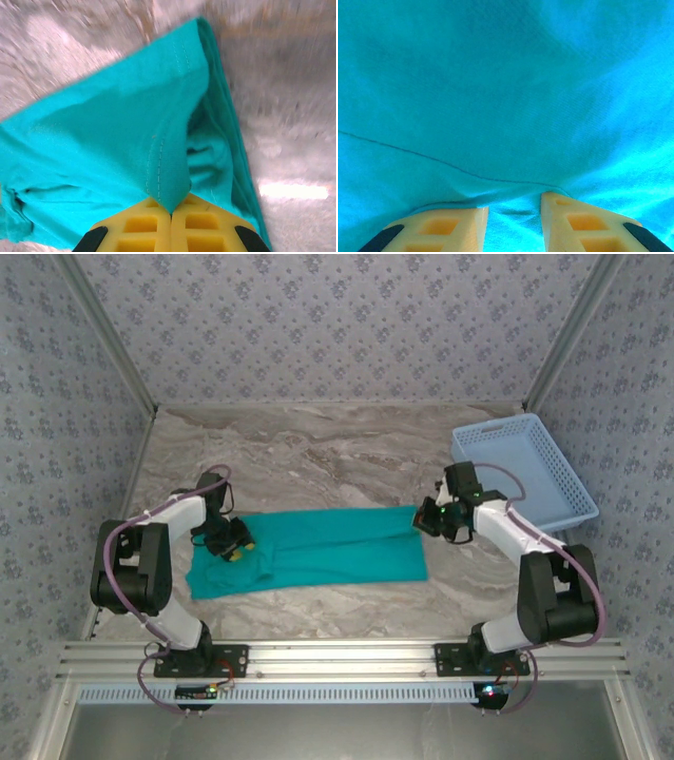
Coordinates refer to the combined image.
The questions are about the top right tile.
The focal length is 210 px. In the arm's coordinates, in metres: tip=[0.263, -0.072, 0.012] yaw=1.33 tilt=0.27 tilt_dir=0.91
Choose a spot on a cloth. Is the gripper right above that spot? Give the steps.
Cloth: pixel (496, 94)
Going straight down, the gripper lands at: (511, 203)
Error right in the picture ~ -0.005 m
Error up in the picture ~ 0.052 m
Picture right, in the arm's axes = (cos(yaw), sin(yaw)) = (cos(1.33), sin(1.33)) = (0.238, 0.971)
Picture up, in the arm's axes = (-sin(yaw), cos(yaw)) = (-0.971, 0.238)
Move = error right * picture right + error up * picture up = -0.005 * (0.238, 0.971) + 0.052 * (-0.971, 0.238) = (-0.052, 0.008) m
New position = tip + move = (0.263, -0.072) + (-0.052, 0.008) = (0.211, -0.064) m
Distance to move = sqrt((-0.052)**2 + 0.008**2) = 0.053 m
Lined up (within 0.02 m)? 0.053 >= 0.02, so no
